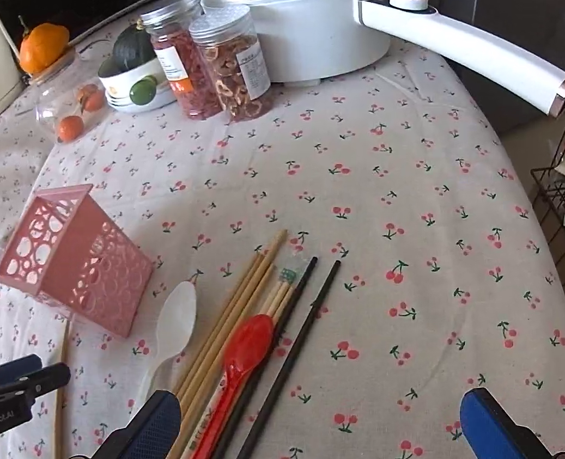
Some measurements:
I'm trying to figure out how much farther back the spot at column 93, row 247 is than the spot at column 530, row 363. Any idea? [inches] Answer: 1.7
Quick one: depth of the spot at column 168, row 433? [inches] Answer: 3.4
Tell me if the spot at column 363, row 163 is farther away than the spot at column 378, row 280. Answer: Yes.
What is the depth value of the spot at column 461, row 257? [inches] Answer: 8.4
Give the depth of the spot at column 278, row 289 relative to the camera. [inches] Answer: 9.0
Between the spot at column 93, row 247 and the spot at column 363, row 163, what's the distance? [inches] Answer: 8.7
